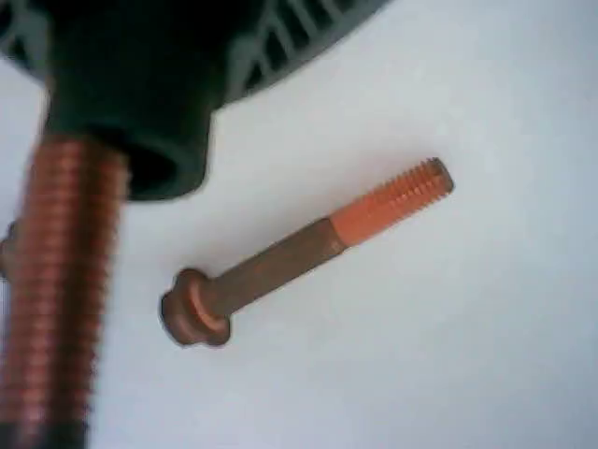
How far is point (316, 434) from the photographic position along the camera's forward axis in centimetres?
18.4

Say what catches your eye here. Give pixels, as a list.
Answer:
- black sleeve (126, 112)
- loose bolt (299, 251)

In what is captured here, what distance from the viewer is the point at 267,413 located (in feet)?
0.61
